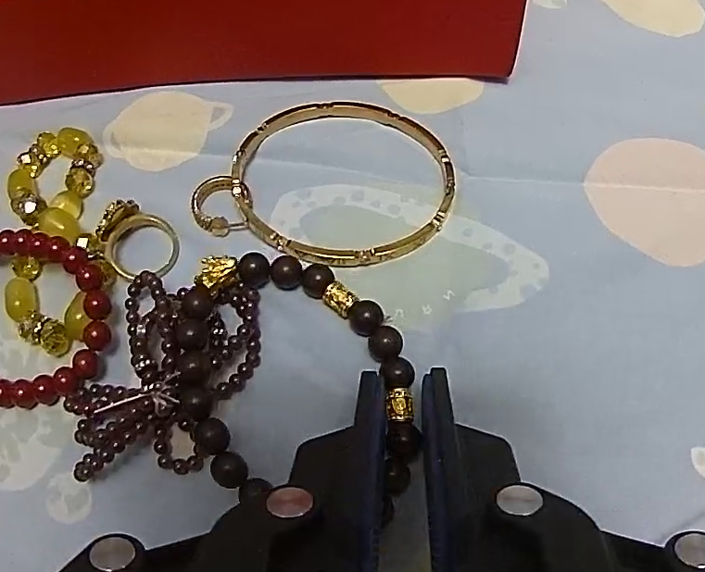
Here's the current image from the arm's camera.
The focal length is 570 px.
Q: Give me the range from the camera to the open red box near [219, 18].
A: Maybe 15.4 cm.
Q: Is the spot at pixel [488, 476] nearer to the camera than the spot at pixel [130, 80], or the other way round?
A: The spot at pixel [488, 476], I think.
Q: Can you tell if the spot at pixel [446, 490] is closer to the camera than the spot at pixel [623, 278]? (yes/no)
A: yes
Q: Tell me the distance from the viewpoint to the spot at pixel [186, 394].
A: The spot at pixel [186, 394] sits about 12.7 cm away.
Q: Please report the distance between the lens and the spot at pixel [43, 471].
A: Roughly 12.6 cm.
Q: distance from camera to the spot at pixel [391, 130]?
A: The camera is 16.4 cm from the spot at pixel [391, 130].
